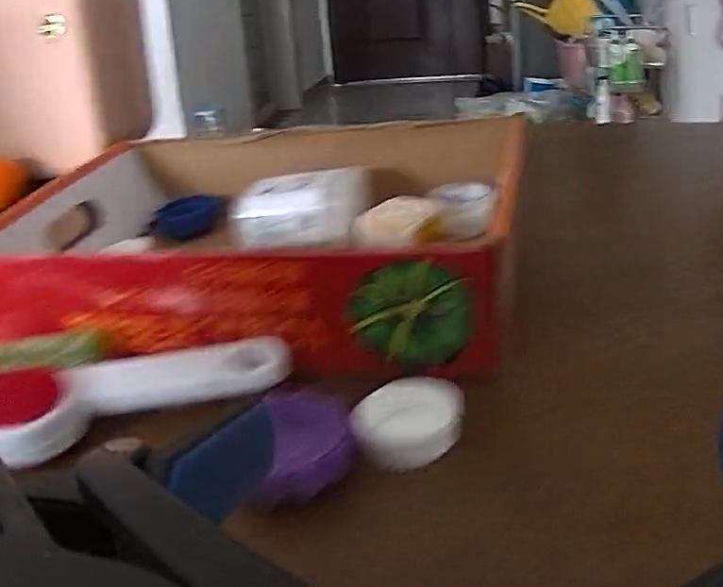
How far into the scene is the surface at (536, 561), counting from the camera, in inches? 8.9 inches
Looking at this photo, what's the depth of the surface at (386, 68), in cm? 483.0 centimeters
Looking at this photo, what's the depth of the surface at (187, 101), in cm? 304.4 centimeters
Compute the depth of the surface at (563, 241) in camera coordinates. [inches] 17.8 inches
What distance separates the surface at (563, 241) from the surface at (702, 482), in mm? 239 millimeters
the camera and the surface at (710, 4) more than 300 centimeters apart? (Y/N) N
